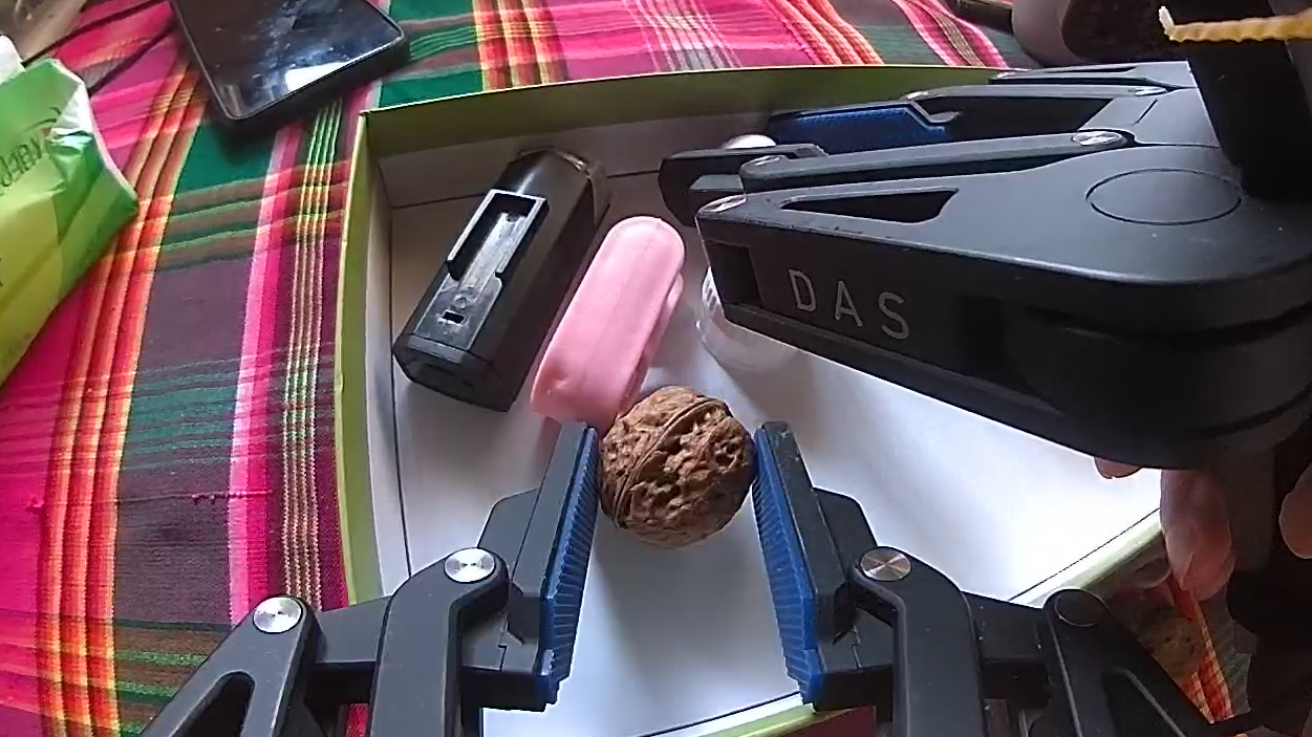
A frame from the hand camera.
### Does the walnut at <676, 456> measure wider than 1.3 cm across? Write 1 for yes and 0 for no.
1

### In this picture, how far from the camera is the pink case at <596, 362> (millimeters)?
123 mm

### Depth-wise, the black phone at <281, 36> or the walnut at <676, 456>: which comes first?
the walnut

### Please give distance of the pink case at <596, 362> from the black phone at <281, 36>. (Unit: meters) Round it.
0.20 m

